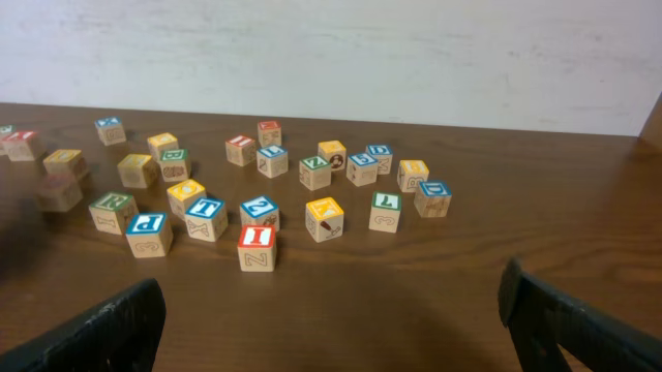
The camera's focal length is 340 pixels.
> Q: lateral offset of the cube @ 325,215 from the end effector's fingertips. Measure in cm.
0.4 cm left
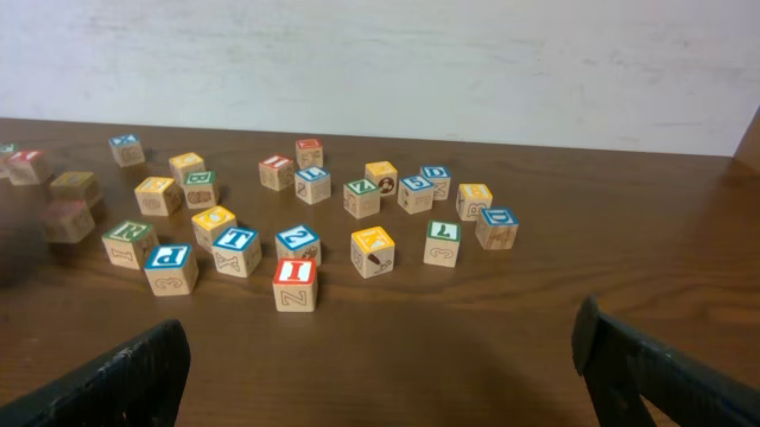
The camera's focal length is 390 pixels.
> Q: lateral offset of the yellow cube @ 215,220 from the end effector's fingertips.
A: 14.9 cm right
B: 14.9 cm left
B: 14.9 cm left
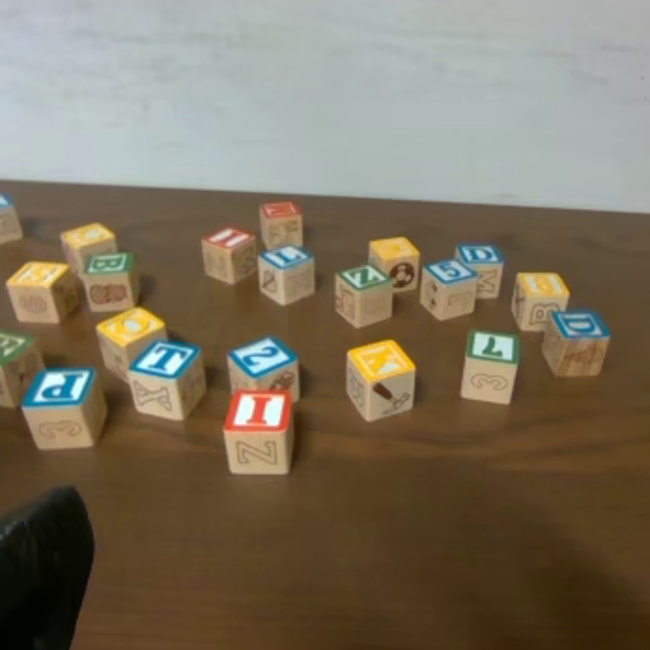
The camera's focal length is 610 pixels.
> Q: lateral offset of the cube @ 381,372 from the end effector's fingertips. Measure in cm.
0.4 cm left
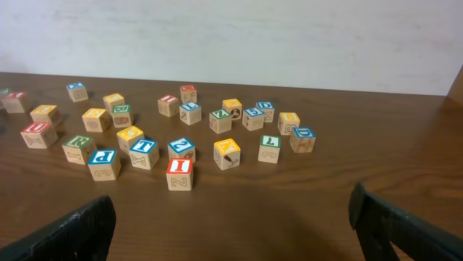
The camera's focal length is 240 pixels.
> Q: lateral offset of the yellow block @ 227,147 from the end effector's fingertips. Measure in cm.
0.4 cm left
